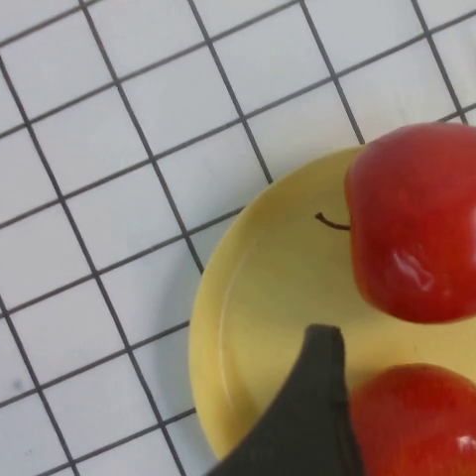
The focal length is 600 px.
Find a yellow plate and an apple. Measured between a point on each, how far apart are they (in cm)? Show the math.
Yellow plate: pixel (278, 275), depth ≈ 28.3 cm
Apple: pixel (443, 197), depth ≈ 19.4 cm
Offset in the image plane ≈ 6.4 cm
Depth offset = 28.3 − 19.4 = 8.9 cm
Straight-line distance = √(offset in the image plane² + depth offset²) = √(6.4² + 8.9²) = 11.0 cm
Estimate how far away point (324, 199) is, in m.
0.280
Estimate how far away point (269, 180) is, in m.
0.286
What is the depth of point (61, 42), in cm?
28.9
